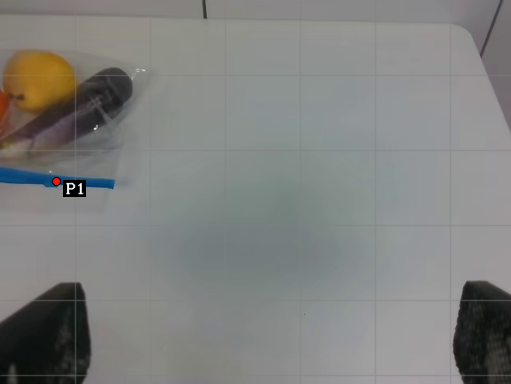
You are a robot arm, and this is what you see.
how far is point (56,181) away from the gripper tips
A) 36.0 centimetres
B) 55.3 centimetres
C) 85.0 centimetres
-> A) 36.0 centimetres
